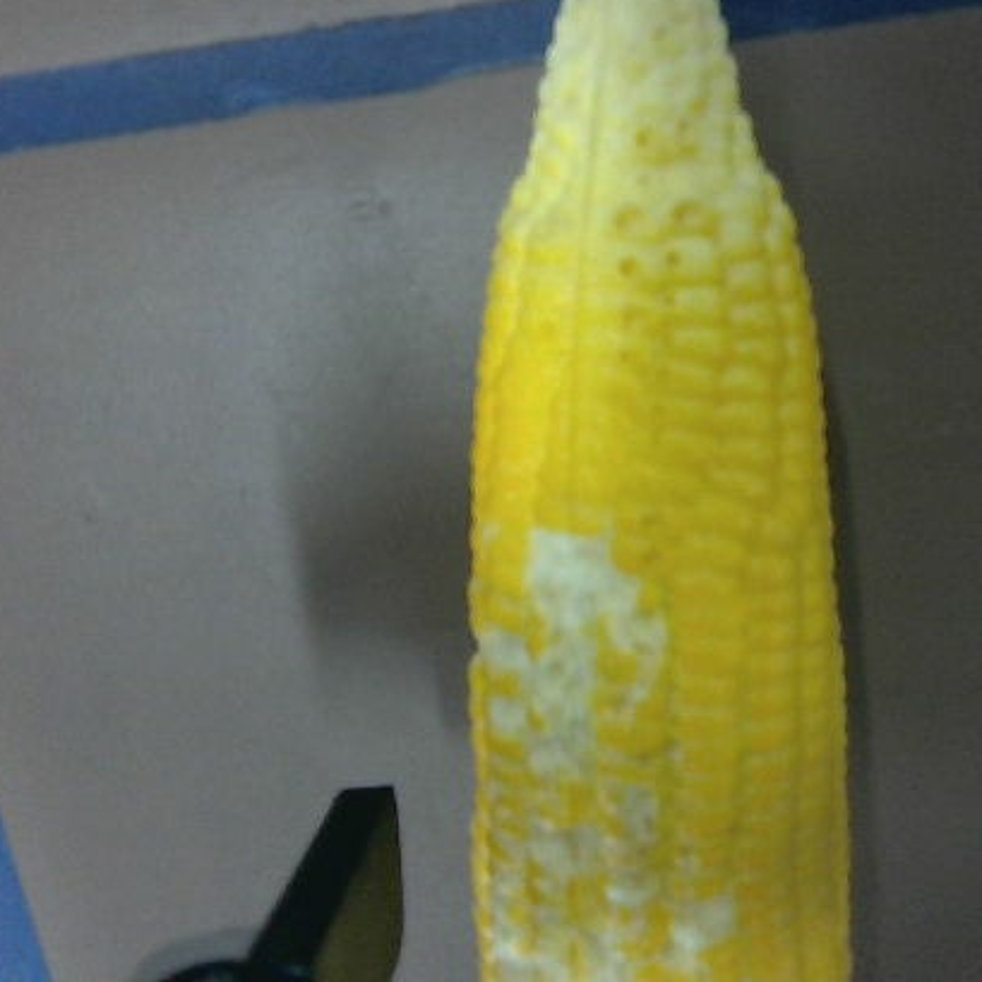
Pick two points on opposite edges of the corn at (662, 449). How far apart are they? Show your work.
True size ≈ 4.0 cm
Endpoints: (474, 453), (822, 447)
Size in pixels = √((822 − 474)² + (453 − 447)²) = 348 px
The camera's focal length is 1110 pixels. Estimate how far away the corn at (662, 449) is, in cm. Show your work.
Distance = focal length × true size / size in pixels = 1110 × 4.0 / 348 = 12.8 cm
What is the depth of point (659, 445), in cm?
11.8
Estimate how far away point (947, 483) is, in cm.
15.4
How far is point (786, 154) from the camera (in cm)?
14.3
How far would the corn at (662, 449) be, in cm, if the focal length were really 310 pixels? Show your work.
Distance = focal length × true size / size in pixels = 310 × 4.0 / 348 = 3.6 cm
